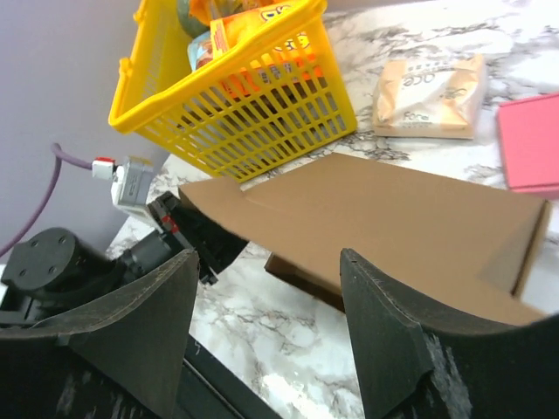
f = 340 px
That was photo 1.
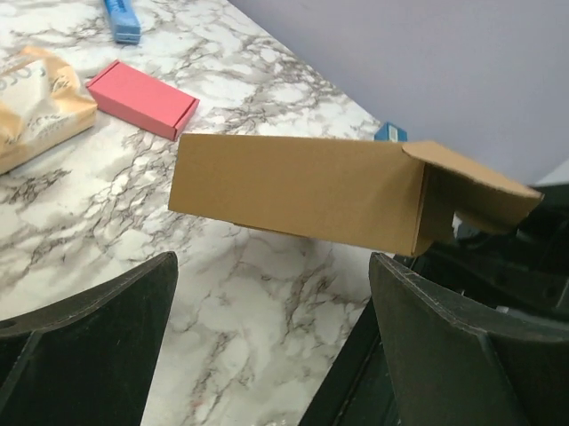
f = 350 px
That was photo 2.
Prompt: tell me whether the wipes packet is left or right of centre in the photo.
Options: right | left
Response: left

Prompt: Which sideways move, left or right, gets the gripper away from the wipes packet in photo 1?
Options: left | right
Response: left

